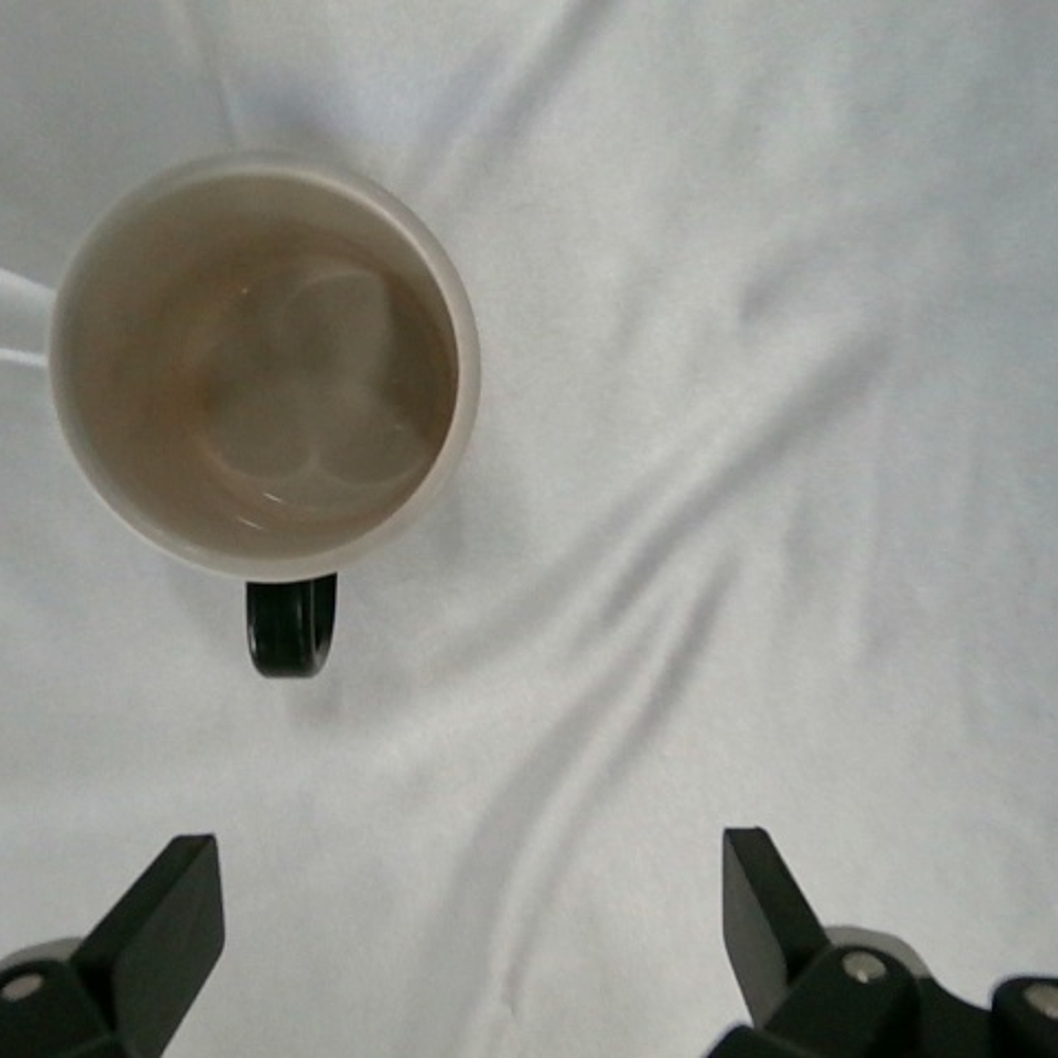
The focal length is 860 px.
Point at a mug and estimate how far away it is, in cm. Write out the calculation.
Position in the image: (267, 351)
Endpoints: (123, 522), (433, 237)
Span in the image = sqrt((433 - 123)^2 + (522 - 237)^2) = 421 px
Physical span ≈ 11.9 cm
Distance = focal length * physical span / span in the image = 860 * 11.9 / 421 = 24.3 cm
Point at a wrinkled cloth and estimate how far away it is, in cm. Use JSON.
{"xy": [825, 534], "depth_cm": 28.8}
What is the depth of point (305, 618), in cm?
22.7
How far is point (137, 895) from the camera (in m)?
0.125
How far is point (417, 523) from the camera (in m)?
0.271
